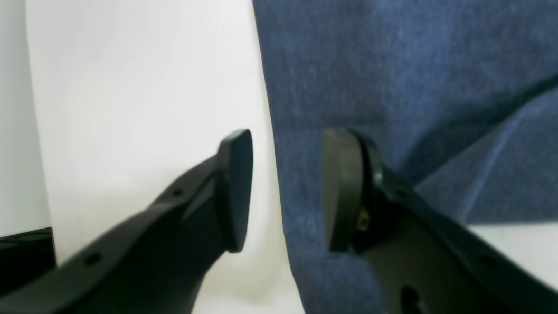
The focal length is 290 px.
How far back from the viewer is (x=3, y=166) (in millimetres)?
374

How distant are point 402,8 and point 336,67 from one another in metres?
0.047

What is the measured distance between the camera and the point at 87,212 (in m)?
0.308

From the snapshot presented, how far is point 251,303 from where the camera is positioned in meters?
0.209

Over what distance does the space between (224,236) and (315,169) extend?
3.90 inches

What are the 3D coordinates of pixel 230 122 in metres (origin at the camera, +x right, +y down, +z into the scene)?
(-0.035, -0.025, 0.214)

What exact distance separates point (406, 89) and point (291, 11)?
9.1 cm

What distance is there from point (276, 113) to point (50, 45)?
300mm

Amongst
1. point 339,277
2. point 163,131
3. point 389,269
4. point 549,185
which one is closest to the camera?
point 389,269

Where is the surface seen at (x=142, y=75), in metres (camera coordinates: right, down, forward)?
(-0.118, -0.071, 0.259)

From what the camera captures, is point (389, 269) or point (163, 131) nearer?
point (389, 269)

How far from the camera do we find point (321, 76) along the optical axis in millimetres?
182

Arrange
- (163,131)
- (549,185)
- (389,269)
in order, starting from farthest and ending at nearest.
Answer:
(163,131)
(549,185)
(389,269)

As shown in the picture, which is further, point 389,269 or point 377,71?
point 377,71

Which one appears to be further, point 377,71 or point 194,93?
point 194,93

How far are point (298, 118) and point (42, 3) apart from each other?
351 millimetres

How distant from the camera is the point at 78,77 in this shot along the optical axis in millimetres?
307

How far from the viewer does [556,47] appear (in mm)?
126

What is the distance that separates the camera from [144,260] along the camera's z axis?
0.213ft

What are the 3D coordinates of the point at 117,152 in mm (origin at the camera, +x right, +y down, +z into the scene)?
(-152, -4, 280)

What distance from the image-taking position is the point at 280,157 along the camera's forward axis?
0.642 ft

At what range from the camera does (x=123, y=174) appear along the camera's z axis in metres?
0.276

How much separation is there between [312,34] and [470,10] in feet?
0.284
